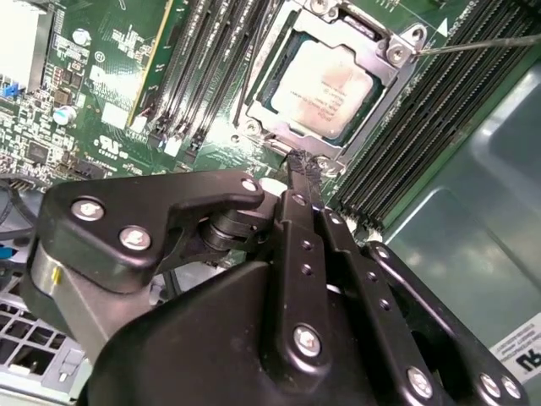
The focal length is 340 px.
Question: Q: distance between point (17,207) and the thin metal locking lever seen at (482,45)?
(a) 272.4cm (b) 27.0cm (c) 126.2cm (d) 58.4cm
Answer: b

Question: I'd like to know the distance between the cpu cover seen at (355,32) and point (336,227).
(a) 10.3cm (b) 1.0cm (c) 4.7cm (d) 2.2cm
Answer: a

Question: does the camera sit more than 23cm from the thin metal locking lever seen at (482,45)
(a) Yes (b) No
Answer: b

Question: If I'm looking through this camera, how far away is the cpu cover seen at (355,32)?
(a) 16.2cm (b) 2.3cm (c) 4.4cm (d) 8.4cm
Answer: a

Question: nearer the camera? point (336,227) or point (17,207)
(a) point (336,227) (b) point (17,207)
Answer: a

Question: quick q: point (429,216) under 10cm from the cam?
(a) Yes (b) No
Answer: b

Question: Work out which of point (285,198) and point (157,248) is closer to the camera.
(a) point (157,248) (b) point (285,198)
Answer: a

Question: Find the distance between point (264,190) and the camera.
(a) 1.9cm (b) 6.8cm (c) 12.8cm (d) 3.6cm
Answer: c

